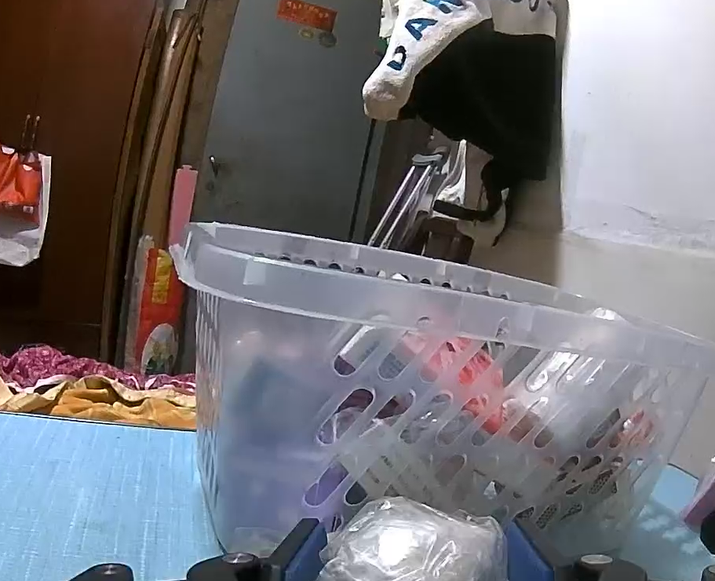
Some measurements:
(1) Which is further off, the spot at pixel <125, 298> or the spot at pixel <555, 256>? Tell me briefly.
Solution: The spot at pixel <125, 298> is farther.
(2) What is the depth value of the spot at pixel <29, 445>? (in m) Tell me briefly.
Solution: Maybe 0.29 meters.
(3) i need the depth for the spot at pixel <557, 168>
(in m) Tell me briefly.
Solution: About 1.36 meters from the camera.
